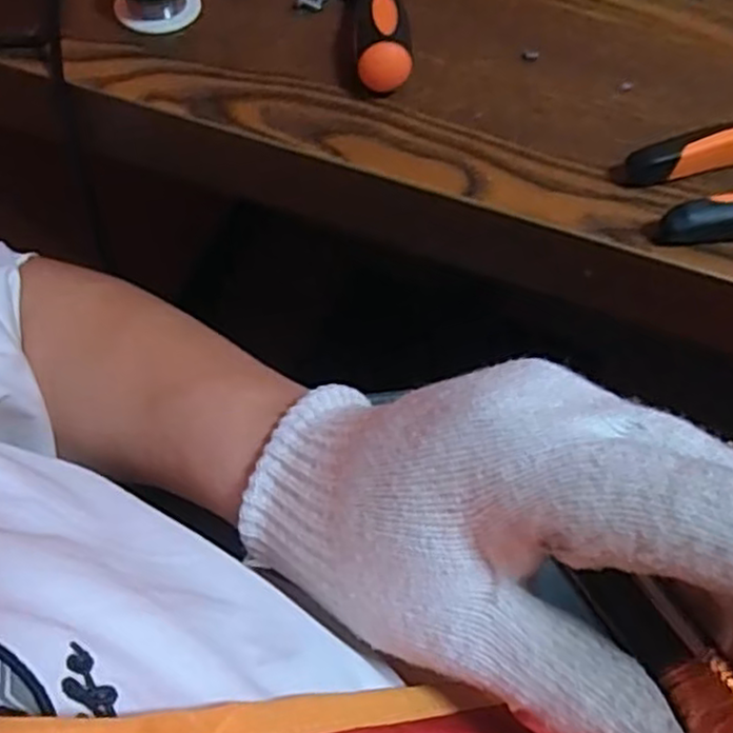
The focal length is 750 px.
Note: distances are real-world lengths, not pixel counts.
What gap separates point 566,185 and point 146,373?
19.2 cm

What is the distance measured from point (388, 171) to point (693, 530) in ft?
0.71

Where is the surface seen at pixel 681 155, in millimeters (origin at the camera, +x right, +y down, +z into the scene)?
(127, -86, 318)

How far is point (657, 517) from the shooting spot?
15.3 cm

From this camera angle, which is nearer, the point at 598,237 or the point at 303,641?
the point at 303,641

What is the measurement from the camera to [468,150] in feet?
1.09

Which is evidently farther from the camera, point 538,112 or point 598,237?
point 538,112

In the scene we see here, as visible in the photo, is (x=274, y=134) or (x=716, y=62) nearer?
(x=274, y=134)

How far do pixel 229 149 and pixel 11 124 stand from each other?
0.14m

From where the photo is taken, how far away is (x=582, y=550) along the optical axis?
0.16 meters

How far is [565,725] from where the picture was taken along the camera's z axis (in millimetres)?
183

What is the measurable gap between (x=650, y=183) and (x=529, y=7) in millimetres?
131

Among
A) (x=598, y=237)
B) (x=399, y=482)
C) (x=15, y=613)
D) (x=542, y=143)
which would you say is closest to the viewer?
(x=15, y=613)

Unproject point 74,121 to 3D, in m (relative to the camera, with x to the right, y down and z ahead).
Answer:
(-0.146, -0.122, 0.362)

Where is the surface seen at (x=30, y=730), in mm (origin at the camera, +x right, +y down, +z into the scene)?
(-60, 65, 130)

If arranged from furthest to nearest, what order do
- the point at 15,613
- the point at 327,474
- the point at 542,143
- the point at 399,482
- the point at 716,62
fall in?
the point at 716,62, the point at 542,143, the point at 327,474, the point at 399,482, the point at 15,613

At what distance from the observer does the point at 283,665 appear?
0.639 ft

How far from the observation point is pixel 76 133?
0.37m

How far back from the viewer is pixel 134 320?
0.32 m

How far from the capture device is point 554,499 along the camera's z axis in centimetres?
16.4

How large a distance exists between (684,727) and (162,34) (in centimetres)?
35.8

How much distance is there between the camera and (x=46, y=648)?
157 mm

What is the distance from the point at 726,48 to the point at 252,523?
332 millimetres
